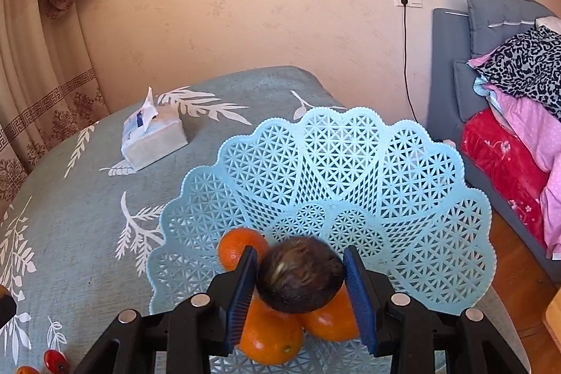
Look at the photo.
**Question:** which direction in depth does the pale blue lattice basket at (347, 178) travel to get to the dark brown rough-skinned round fruit at (301, 273): farther from the camera or closer to it?
1: closer 2: farther
**Answer:** 1

**Question:** Is the dark brown rough-skinned round fruit at (301, 273) narrow enough for fingers limited to a 90 mm opening?
1: No 2: Yes
**Answer:** 2

**Question:** To put the round orange citrus fruit at (235, 239) where the pale blue lattice basket at (347, 178) is, should it go right or left in the photo?
1: left 2: right
**Answer:** 2

**Question:** Quick one: in the image, is the dark brown rough-skinned round fruit at (301, 273) down or up from the pale blue lattice basket at (347, 178)?
1: down 2: up
**Answer:** 1

**Question:** To reach the pale blue lattice basket at (347, 178), which vertical direction in the picture must the round orange citrus fruit at (235, 239) travel?
1: down 2: up
**Answer:** 2

**Question:** Compared with the round orange citrus fruit at (235, 239), is the dark brown rough-skinned round fruit at (301, 273) closer to the camera or farther from it?
1: closer 2: farther
**Answer:** 1

